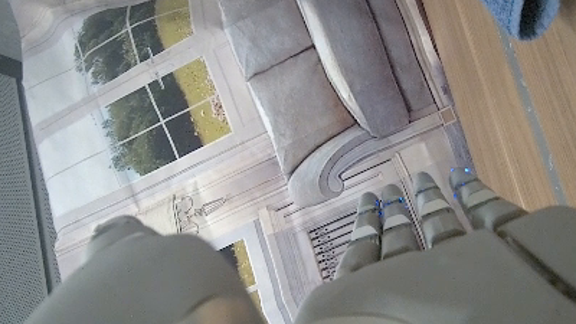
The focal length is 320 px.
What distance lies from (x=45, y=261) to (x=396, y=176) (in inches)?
51.72

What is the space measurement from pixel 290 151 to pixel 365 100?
0.167 m

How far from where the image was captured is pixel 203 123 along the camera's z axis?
67.7 centimetres

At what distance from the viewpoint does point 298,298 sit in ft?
1.837

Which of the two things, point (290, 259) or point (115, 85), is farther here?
point (115, 85)

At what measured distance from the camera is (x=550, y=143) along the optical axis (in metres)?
0.238

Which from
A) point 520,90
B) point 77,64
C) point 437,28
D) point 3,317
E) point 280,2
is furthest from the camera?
point 3,317

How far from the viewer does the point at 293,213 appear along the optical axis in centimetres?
59.5

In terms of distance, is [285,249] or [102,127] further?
[102,127]

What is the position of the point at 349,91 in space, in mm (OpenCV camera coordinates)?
(117, -121, 590)

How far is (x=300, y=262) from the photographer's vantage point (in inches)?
22.49

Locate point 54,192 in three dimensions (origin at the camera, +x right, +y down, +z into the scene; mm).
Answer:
(-459, 60, 760)

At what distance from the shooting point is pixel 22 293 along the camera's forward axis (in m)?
1.244

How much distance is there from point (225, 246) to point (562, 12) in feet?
1.921

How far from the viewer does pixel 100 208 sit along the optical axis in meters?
0.731

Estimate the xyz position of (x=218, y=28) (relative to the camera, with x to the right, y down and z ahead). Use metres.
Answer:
(-0.125, -0.235, 0.667)

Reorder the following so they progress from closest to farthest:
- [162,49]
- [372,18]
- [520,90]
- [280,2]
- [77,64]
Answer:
1. [520,90]
2. [372,18]
3. [280,2]
4. [162,49]
5. [77,64]

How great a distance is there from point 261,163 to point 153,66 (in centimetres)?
27.8

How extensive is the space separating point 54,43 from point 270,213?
1.988 ft

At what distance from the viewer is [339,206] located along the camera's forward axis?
1.863ft

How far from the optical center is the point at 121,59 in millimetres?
733

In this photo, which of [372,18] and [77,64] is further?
[77,64]

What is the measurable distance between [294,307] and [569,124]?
48.4 centimetres
